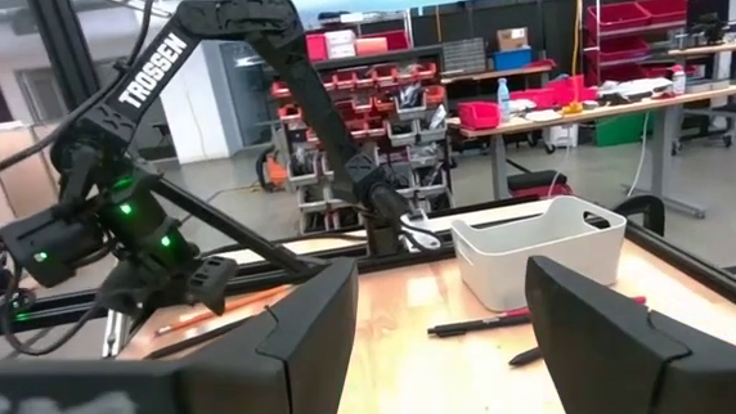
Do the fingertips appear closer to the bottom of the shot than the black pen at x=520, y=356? No.
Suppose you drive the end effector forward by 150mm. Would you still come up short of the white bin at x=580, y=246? Yes.
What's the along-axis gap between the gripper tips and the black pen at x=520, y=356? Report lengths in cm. 23.5cm.
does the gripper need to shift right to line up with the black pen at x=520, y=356 Yes.
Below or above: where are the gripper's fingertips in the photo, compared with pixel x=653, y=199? Below.
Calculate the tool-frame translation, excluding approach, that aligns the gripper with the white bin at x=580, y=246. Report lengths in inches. 7.8in to the right and 6.3in down.
